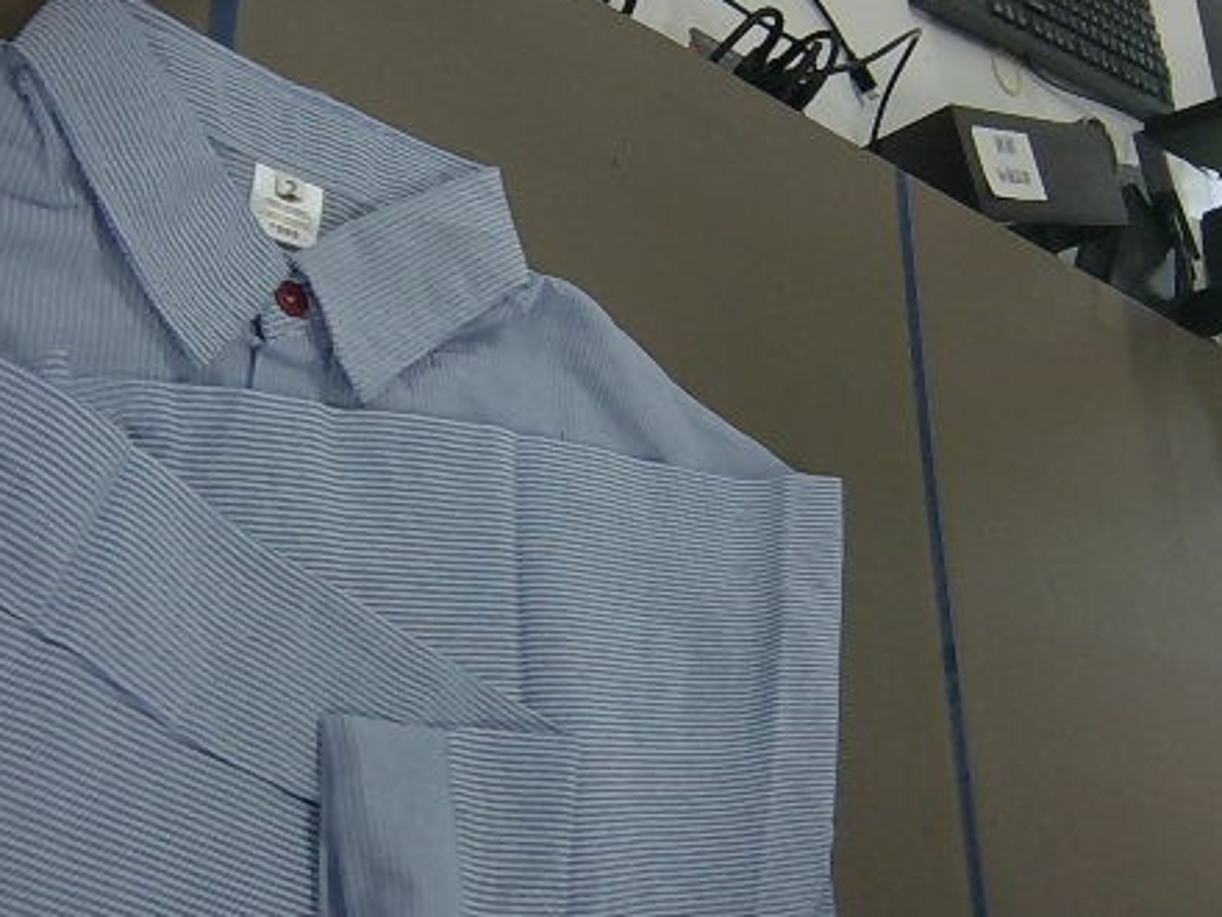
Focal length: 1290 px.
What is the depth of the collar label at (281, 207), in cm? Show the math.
Physical size ≈ 2.4 cm
Endpoints: (251, 197), (320, 220)
Size in pixels = √((320 − 251)² + (220 − 197)²) = 73 px
Distance from the camera = focal length × physical size ÷ size in pixels = 1290 × 2.4 ÷ 73 = 42.4 cm
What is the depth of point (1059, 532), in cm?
71.9
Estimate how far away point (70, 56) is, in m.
0.390
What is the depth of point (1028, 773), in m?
0.639
